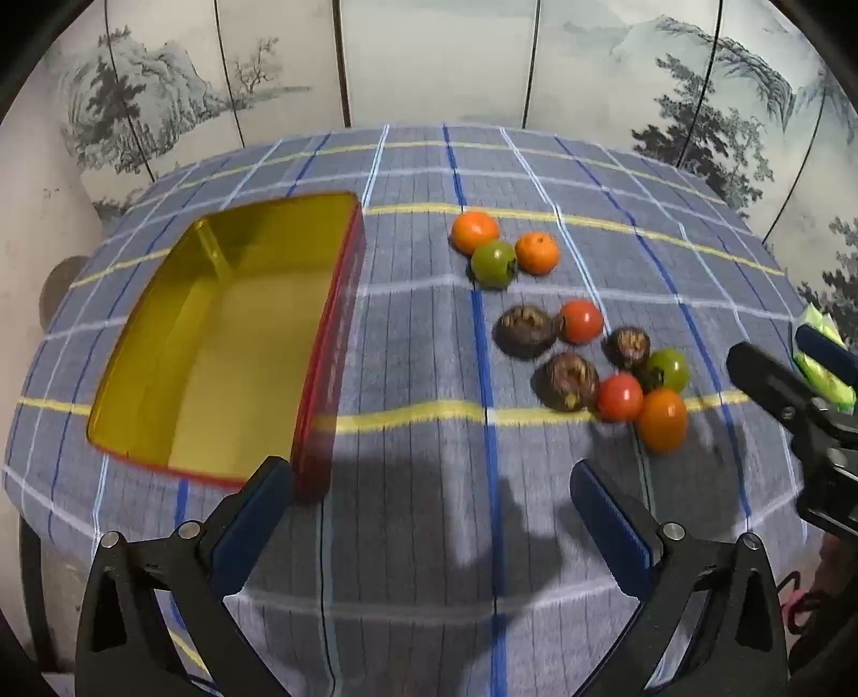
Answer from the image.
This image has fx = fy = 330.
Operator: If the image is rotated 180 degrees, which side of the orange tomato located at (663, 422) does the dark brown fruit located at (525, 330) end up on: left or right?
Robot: Right.
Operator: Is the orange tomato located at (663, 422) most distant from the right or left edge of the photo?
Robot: Left.
